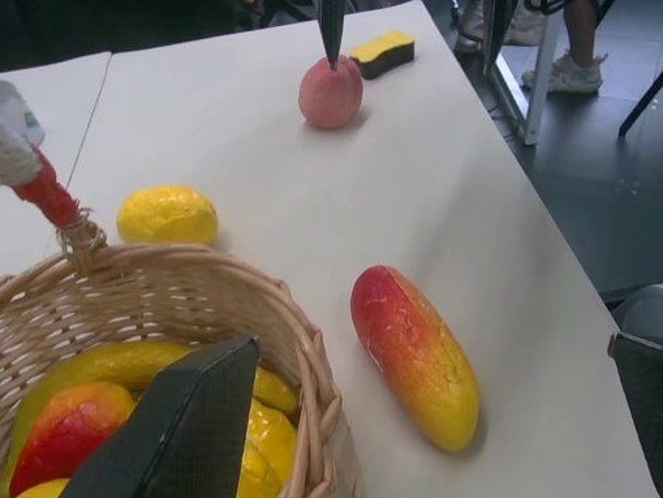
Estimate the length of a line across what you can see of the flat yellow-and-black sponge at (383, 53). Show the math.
True size ≈ 3.8 cm
Opposite edges: (376, 38), (391, 69)
Size in the image = √((391 − 376)² + (69 − 38)²) = 34 px
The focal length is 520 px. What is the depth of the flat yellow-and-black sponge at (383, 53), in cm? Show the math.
Distance = focal length × true size ÷ size in the image = 520 × 3.8 ÷ 34 = 58.1 cm
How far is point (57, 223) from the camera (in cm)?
23.8
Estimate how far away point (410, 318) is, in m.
0.29
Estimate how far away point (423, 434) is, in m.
0.30
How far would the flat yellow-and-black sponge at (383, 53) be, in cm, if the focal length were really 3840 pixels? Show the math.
Distance = focal length × true size ÷ size in the image = 3840 × 3.8 ÷ 34 = 429.2 cm
